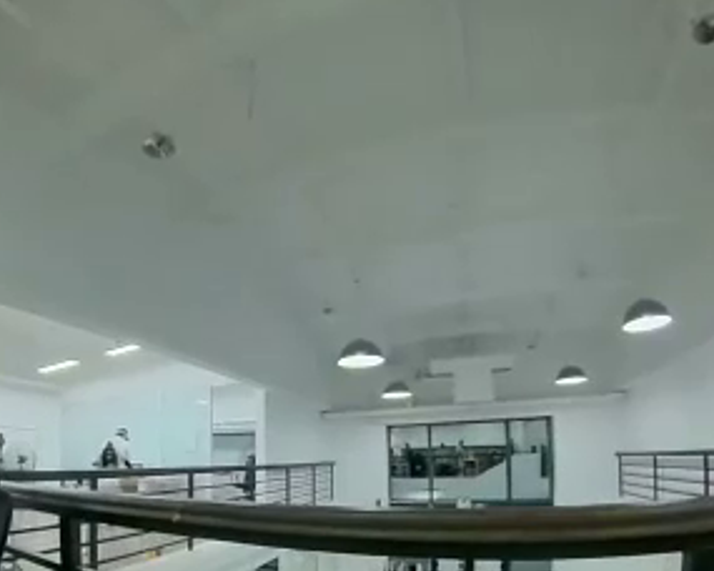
### Which is farther out, point [231, 411] or point [48, 261]?
Point [231, 411].

### Is point [144, 116] more distant from the camera than 1 m?
Yes.

### Quick one: depth of point [186, 229]?
3.59 m.

### What's nearer the camera in this picture, point [149, 401] or point [311, 91]?
Point [311, 91].

